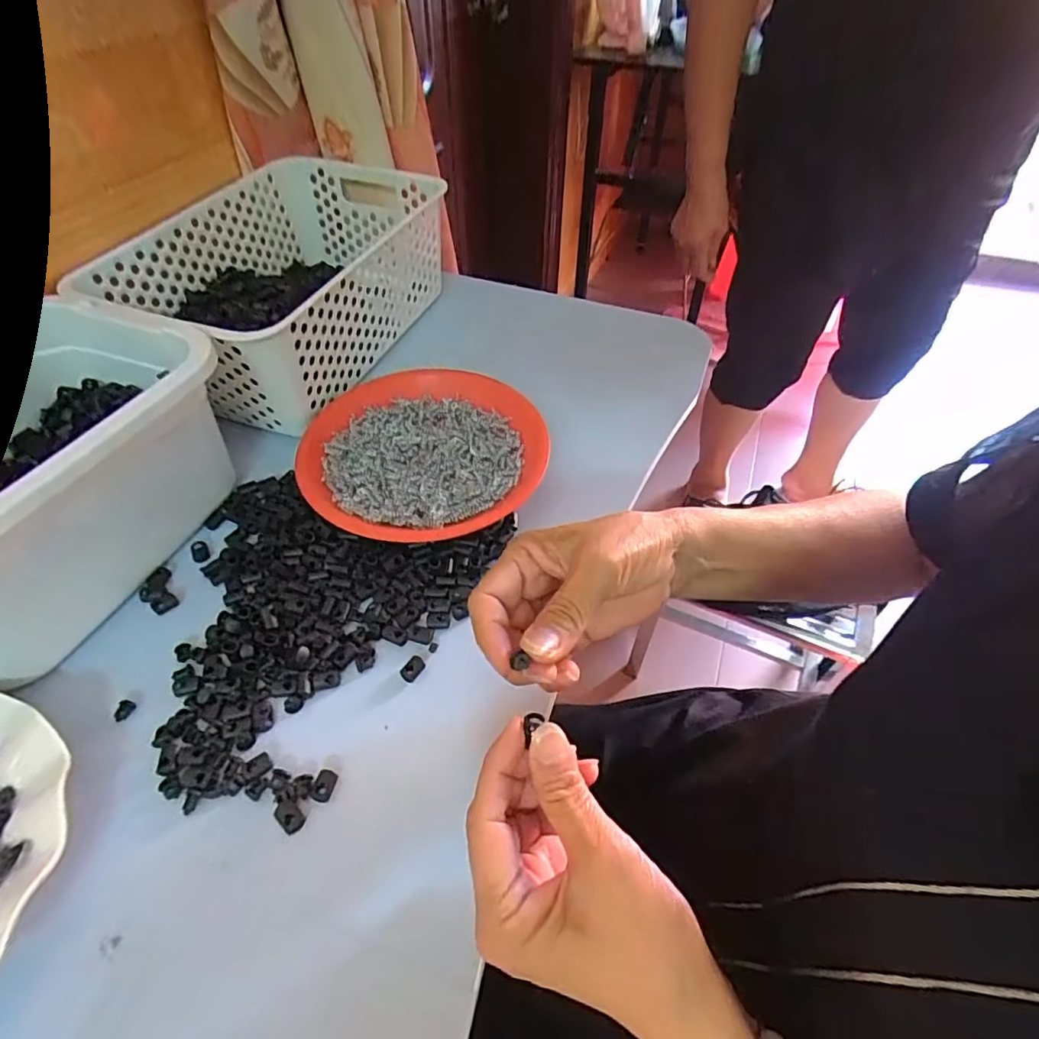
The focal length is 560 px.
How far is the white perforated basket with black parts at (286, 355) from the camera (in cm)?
54.3
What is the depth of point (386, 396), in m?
0.454
